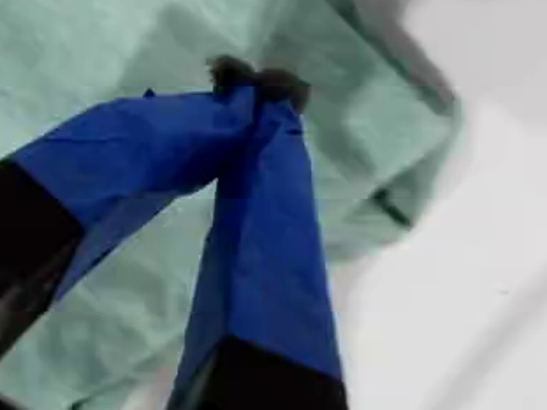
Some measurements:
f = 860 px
Along the camera's viewing axis, pixel (539,168) is 18.6 cm out.
In the depth comparison of pixel (444,36) and pixel (447,384), the closer one is pixel (444,36).
The actual distance between pixel (514,333) and pixel (447,384) is close to 2.1 cm.
Seen from the camera, pixel (535,372) lies at a depth of 20.1 cm.
Along the camera's viewing axis, pixel (463,359) is 20.6 cm out.
